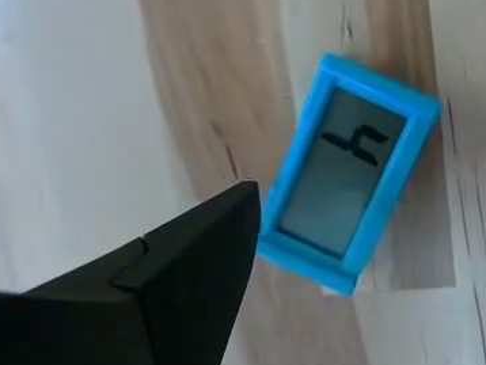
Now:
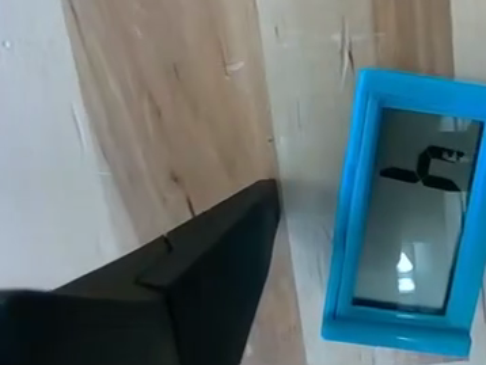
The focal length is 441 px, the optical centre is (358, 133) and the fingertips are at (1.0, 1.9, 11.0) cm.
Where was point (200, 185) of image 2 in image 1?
[236, 136]
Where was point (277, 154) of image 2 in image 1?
[294, 107]
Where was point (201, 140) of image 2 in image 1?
[237, 100]
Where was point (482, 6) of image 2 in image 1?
out of view
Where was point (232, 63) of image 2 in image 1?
[260, 37]
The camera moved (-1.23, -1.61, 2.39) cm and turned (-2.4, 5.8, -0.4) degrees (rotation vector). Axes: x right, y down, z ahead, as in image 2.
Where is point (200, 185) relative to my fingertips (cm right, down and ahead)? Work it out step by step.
Match in image 1: (236, 136)
Lens distortion: small
With the camera's turn undone = (236, 136) rotated by (2.4, -5.8, 0.4) degrees = (186, 116)
Disparity in y = 116 - 185 = -69 px
Pixels from centre = 116 - 133 = -17 px
Depth = (focal length · move down - pixels from centre · move ahead) / disparity = (441 · (-1.61) - (-17) · 2.39) / (-69) = (-710.01 - (-40.63)) / (-69) = -669.38 / (-69) = 9.7 cm
Right of the camera = (x - centre x) · depth / focal length = (200 - 358) · 9.7 / 441 = -3.5 cm
Down from the camera = (y - centre y) · depth / focal length = (185 - 133) · 9.7 / 441 = 1.1 cm
From the fingertips = (right, down, depth) - fingertips = (-3.5, 1.1, 9.7) - (1.0, 1.9, 11.0) = (-4.5, -0.8, -1.3) cm
If I closed now, would that point be between the fingertips? maybe
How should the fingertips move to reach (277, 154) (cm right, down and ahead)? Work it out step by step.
Match in image 1: (294, 107)
Lens distortion: small
With the camera's turn undone = (294, 107) rotated by (2.4, -5.8, 0.4) degrees = (248, 87)
Disparity in y = 87 - 154 = -67 px
Pixels from centre = 87 - 133 = -46 px
Depth = (focal length · move down - pixels from centre · move ahead) / disparity = (441 · (-1.61) - (-46) · 2.39) / (-67) = (-710.01 - (-109.94)) / (-67) = -600.07 / (-67) = 9.0 cm
Right of the camera = (x - centre x) · depth / focal length = (277 - 358) · 9.0 / 441 = -1.7 cm
Down from the camera = (y - centre y) · depth / focal length = (154 - 133) · 9.0 / 441 = 0.4 cm
From the fingertips = (right, down, depth) - fingertips = (-1.7, 0.4, 9.0) - (1.0, 1.9, 11.0) = (-2.7, -1.5, -2.0) cm
If I closed now, would that point be between the fingertips? no
